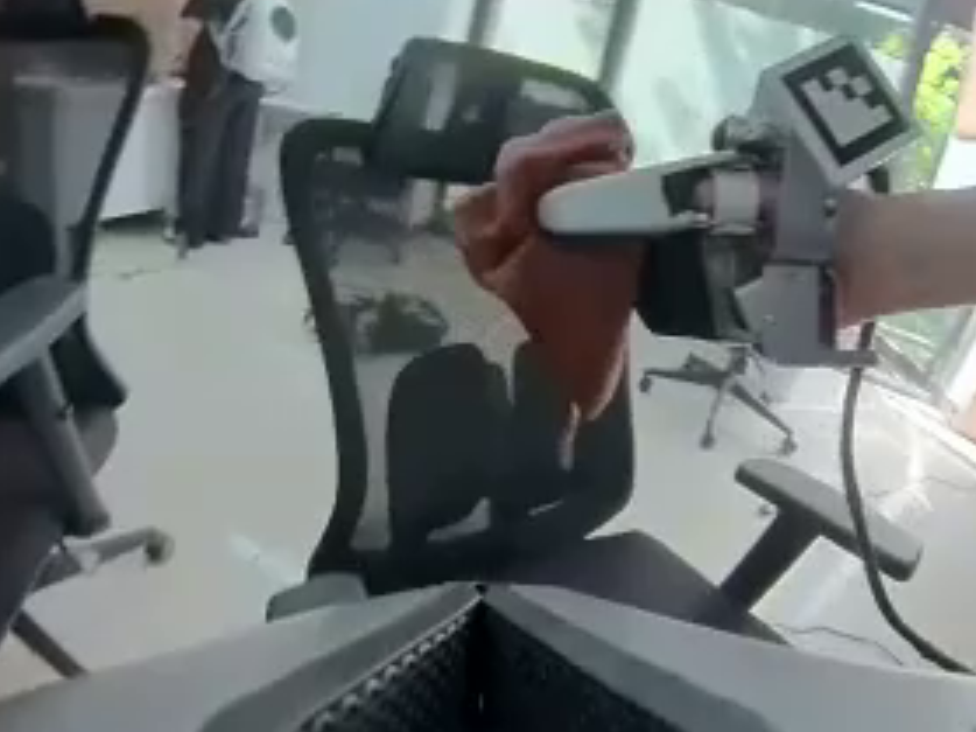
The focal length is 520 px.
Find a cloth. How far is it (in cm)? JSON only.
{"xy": [571, 295], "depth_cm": 25.6}
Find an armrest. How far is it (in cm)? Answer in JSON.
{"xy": [12, 334], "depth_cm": 36.4}
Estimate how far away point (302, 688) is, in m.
0.07
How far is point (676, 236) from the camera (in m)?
0.25
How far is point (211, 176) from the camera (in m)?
2.50
